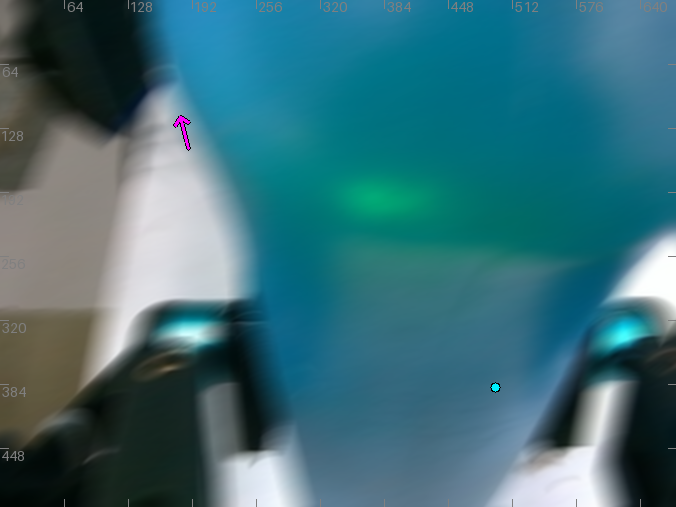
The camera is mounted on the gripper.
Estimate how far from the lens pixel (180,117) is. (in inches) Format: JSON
{"value_in": 15.3}
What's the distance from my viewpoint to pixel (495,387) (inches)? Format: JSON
{"value_in": 2.5}
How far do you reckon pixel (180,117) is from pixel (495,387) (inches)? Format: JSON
{"value_in": 15.2}
